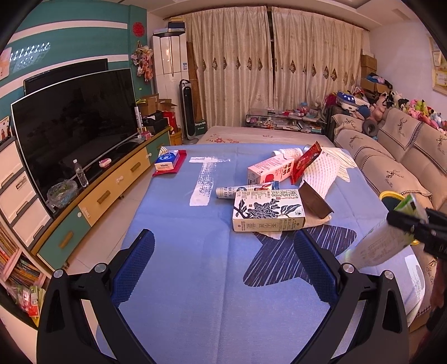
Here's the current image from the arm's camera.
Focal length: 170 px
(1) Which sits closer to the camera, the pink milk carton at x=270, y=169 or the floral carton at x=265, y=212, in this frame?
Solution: floral carton
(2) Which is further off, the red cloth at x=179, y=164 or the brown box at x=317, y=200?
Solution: red cloth
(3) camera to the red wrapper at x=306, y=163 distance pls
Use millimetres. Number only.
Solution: 364
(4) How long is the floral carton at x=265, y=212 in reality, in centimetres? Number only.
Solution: 11.9
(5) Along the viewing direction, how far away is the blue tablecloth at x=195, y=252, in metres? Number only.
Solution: 0.252
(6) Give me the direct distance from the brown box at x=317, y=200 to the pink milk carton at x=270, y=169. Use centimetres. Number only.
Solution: 12.3
